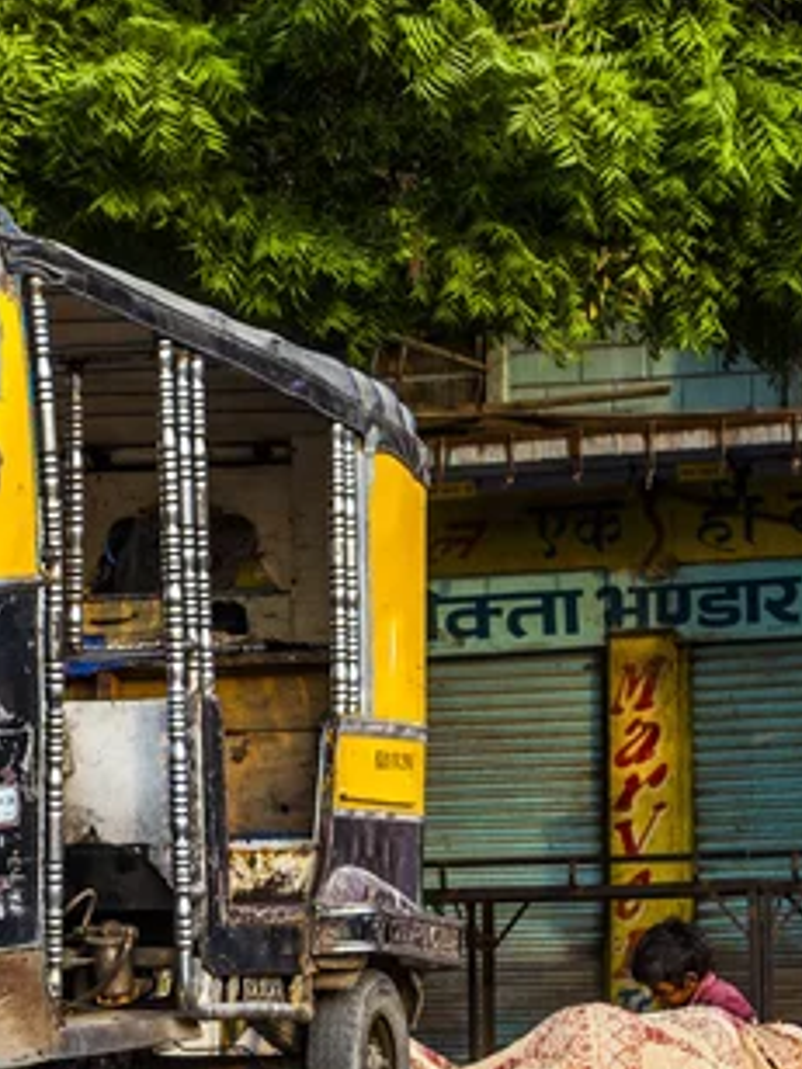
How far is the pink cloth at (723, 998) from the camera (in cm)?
1367.2
